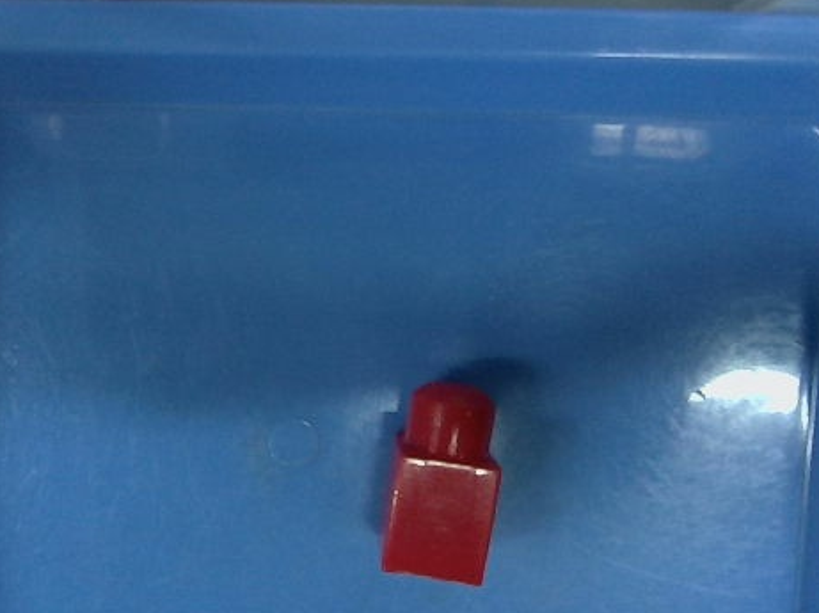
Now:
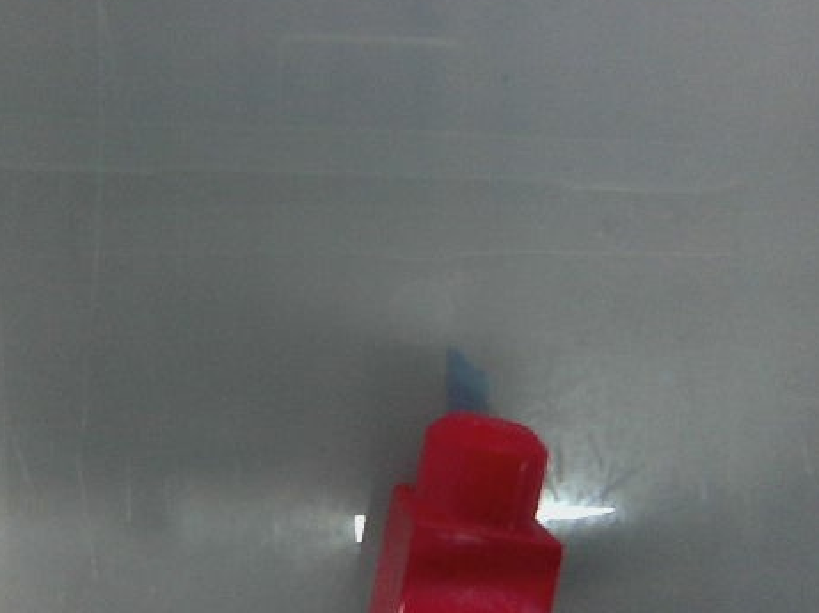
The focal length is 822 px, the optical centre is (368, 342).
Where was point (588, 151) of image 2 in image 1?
out of view
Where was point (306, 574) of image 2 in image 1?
out of view
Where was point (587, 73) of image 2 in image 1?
out of view
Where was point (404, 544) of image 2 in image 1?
moved
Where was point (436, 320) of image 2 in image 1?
out of view
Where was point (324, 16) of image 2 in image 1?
out of view
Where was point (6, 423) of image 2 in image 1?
out of view
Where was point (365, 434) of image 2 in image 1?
out of view
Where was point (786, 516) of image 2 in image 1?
out of view
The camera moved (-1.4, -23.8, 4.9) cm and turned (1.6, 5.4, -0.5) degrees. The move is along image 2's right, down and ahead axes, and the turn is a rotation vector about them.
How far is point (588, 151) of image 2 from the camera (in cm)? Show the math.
In image 1: out of view, so can't triangulate
Estimated depth ≈ 19.5 cm
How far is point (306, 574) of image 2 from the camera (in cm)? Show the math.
In image 1: out of view, so can't triangulate
Estimated depth ≈ 19.9 cm
